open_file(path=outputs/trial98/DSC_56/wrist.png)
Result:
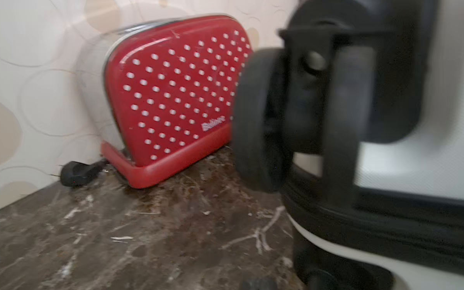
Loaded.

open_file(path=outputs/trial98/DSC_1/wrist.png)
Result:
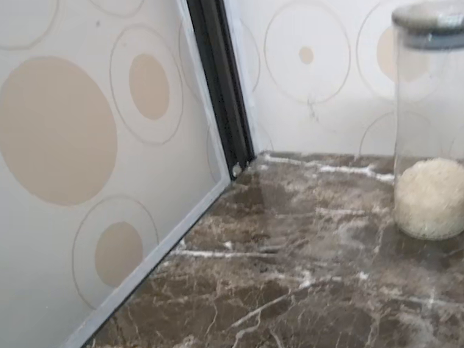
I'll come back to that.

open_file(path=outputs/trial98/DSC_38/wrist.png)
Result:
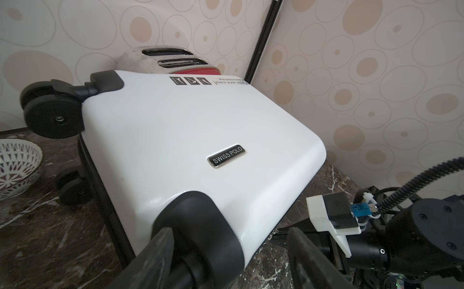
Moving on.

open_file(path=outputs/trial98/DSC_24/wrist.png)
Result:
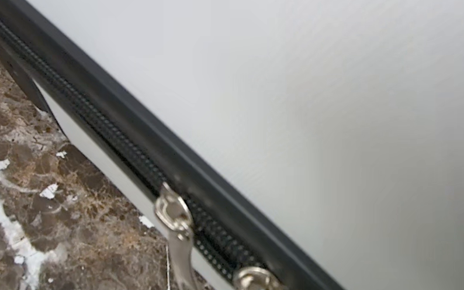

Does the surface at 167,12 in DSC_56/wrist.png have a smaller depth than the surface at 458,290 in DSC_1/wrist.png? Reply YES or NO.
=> NO
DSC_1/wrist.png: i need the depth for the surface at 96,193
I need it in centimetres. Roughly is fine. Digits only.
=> 40
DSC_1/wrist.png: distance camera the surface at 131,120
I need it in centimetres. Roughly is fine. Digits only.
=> 44
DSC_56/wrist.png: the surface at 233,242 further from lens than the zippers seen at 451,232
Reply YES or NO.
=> YES
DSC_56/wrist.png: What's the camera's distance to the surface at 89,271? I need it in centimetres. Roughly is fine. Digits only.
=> 30
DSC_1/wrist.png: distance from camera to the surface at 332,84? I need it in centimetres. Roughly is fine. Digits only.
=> 49
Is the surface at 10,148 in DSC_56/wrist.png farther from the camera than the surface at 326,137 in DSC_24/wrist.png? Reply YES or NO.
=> YES
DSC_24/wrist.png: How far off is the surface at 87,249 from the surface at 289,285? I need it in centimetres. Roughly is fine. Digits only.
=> 17
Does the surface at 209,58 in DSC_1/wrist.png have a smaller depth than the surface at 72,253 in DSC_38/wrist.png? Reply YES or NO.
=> NO
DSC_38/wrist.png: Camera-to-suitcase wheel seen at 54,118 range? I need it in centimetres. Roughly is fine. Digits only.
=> 19
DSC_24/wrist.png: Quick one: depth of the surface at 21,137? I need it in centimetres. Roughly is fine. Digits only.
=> 27
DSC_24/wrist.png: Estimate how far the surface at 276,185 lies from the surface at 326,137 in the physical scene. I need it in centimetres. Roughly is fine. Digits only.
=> 2
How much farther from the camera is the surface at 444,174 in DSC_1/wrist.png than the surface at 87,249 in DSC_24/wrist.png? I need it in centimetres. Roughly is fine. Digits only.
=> 6
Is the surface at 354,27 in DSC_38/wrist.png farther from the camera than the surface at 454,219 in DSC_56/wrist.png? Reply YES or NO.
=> YES
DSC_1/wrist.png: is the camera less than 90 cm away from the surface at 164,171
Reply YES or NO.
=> YES
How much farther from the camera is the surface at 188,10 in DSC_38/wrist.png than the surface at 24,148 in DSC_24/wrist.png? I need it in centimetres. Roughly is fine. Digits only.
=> 23
